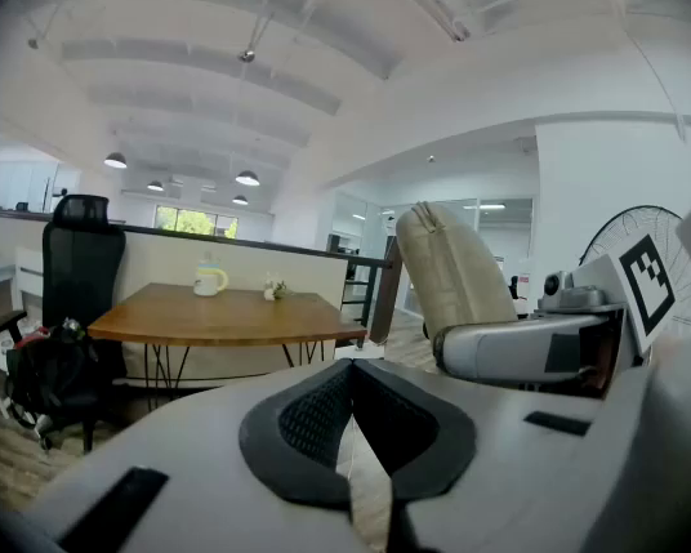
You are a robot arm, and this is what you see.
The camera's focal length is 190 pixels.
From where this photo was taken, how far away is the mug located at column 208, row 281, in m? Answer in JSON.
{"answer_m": 0.83}

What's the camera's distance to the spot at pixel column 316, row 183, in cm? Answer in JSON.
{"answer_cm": 355}

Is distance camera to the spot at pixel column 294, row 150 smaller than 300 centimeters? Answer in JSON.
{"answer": false}

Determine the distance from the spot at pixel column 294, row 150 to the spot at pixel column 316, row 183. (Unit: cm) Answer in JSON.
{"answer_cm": 181}

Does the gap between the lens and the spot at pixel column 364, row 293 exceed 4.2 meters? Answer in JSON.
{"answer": false}

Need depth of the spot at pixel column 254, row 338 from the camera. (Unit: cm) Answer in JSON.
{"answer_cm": 59}

